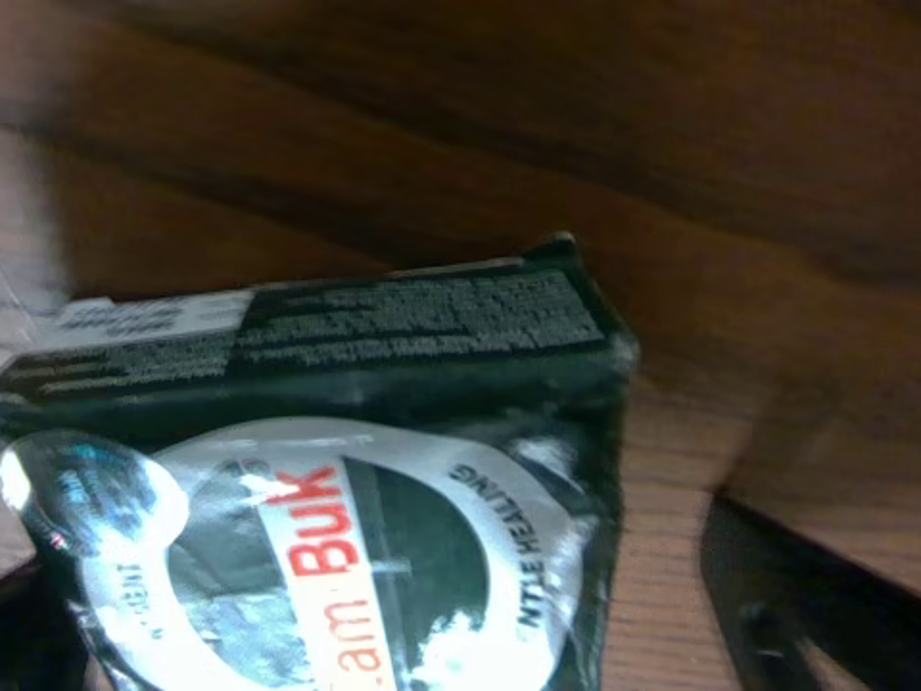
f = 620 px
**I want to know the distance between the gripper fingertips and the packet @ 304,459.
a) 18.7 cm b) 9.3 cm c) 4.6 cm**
c

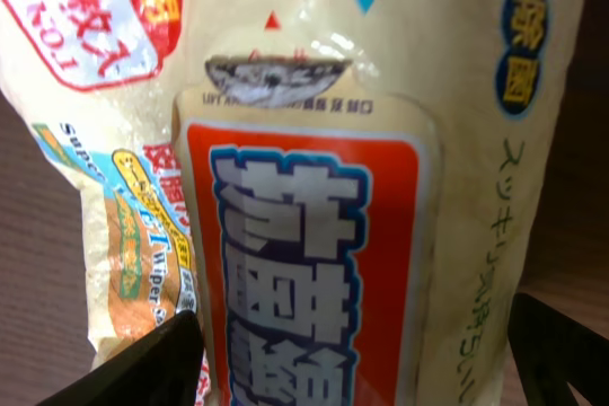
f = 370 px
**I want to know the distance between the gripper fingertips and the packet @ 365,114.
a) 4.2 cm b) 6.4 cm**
b

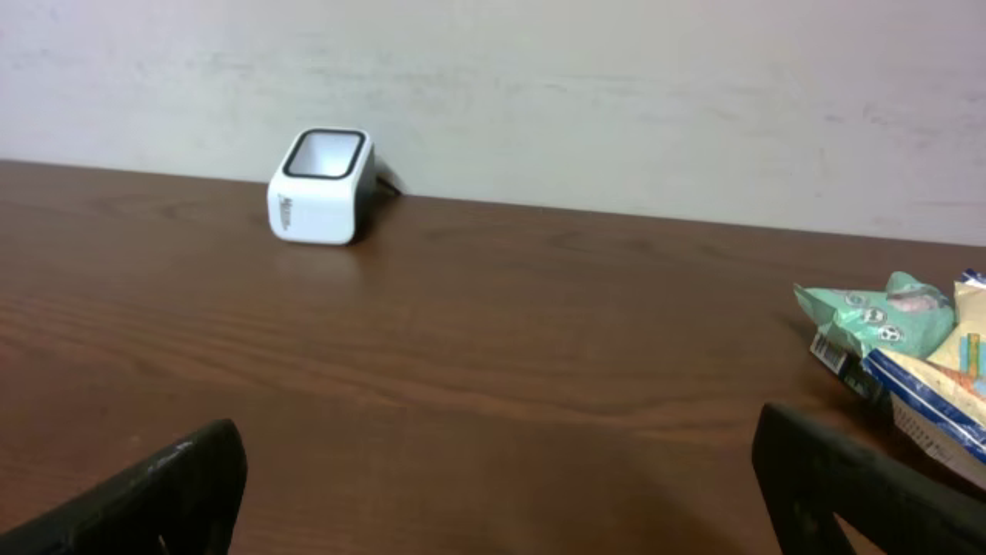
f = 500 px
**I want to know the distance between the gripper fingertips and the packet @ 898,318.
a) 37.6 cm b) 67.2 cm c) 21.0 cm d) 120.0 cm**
a

